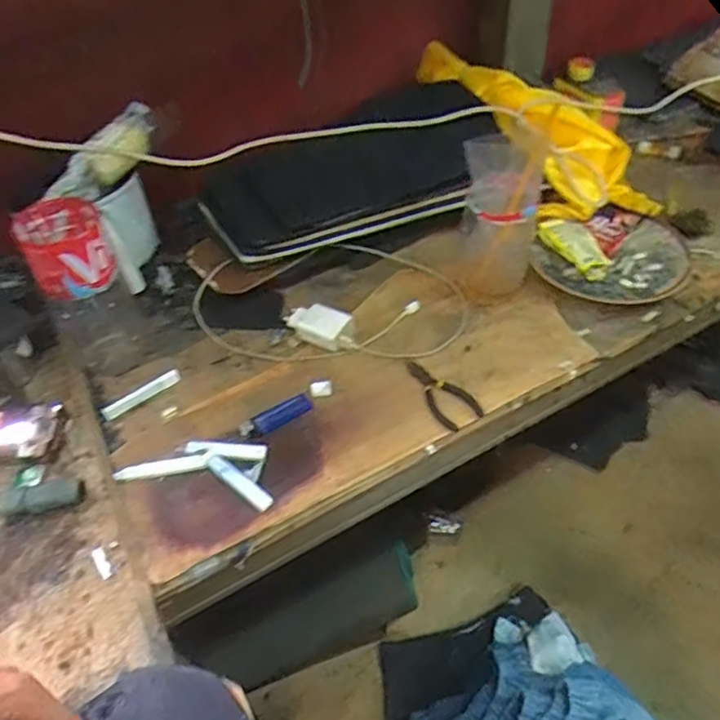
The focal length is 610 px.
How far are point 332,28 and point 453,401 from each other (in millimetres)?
653

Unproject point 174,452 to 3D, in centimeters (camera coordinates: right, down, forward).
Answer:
(-19.3, 9.6, 63.0)

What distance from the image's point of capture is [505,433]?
0.730 meters

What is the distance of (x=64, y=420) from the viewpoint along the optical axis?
2.096ft

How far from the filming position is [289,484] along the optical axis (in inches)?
23.67

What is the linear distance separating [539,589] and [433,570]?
22.9cm

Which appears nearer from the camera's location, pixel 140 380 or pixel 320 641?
pixel 140 380

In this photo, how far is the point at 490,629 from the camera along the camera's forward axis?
4.104 ft

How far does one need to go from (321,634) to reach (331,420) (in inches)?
25.70

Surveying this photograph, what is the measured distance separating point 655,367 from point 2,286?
4.969ft

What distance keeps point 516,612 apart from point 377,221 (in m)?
0.899

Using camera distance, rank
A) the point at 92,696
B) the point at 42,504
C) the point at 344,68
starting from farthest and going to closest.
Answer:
the point at 344,68 > the point at 42,504 > the point at 92,696

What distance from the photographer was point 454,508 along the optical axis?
1.383 meters

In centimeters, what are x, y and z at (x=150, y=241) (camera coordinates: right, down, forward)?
(-28.2, -16.0, 81.6)

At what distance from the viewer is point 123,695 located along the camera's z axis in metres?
0.465

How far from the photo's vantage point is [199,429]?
2.133 feet

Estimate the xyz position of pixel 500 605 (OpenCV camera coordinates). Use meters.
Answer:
(0.296, 0.519, 1.281)

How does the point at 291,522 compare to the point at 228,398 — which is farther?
the point at 228,398

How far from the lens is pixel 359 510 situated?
665mm

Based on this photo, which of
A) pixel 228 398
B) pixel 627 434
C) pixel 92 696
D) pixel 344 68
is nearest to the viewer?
pixel 92 696

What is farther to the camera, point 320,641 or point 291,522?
point 320,641

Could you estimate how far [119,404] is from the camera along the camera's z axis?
0.676 metres

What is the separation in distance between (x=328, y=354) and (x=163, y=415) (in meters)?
0.199
